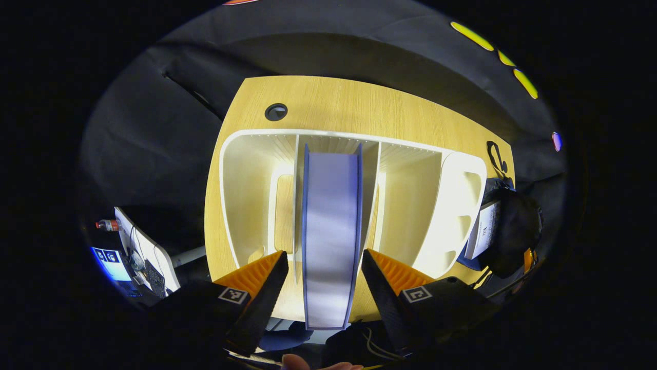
depth of pixel <379, 183> = 315 mm
pixel <451, 248> distance from viewpoint = 170 mm
nearer the camera, pixel <430, 262> or pixel <324, 84> = Pixel <430, 262>
greater camera distance (pixel <335, 133>, pixel <246, 91>) = Pixel <246, 91>
pixel <405, 110> camera range = 338 mm
